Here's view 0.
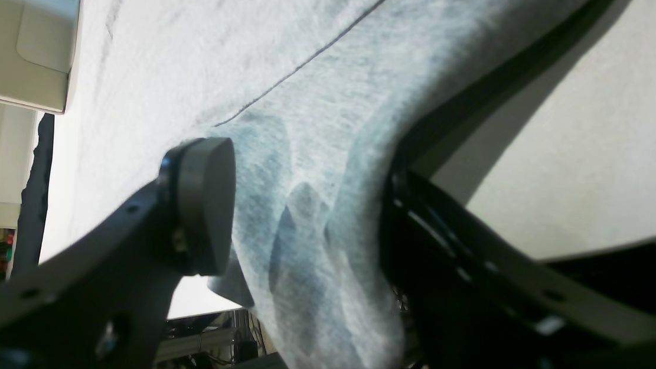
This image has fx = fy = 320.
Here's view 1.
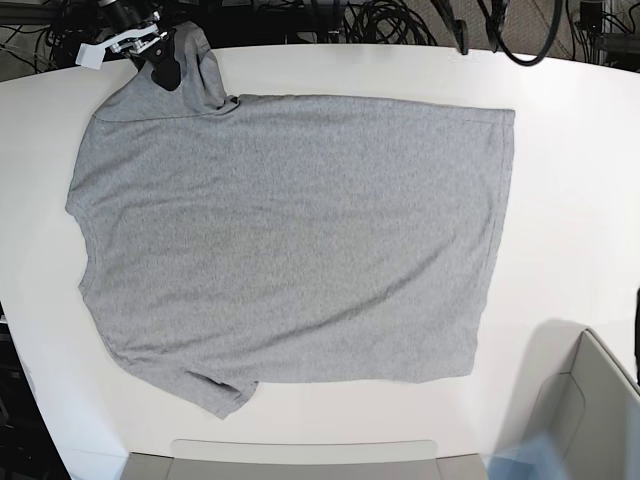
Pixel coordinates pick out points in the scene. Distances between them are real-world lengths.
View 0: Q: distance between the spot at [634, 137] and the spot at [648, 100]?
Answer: 0.008 m
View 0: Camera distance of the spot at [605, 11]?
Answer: 0.079 m
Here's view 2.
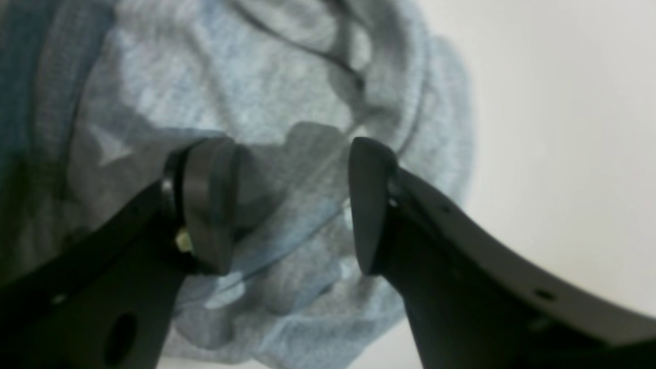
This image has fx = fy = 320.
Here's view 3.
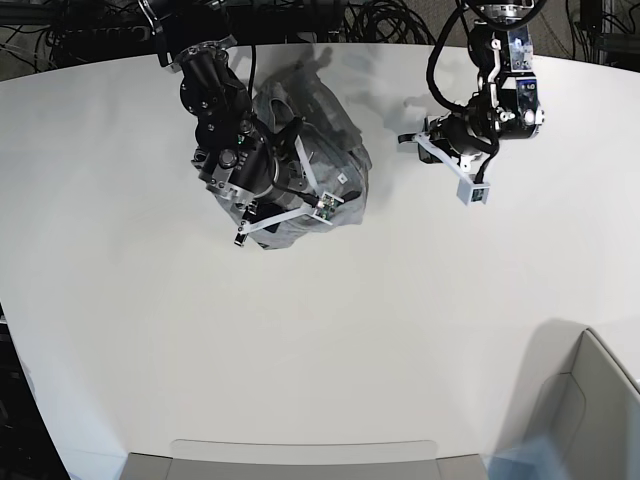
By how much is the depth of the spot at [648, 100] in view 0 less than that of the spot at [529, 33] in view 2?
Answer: 0.117 m
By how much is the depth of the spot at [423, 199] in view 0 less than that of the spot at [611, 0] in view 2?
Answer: 0.124 m
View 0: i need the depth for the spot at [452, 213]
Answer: 0.074 m
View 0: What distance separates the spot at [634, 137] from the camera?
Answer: 0.074 m
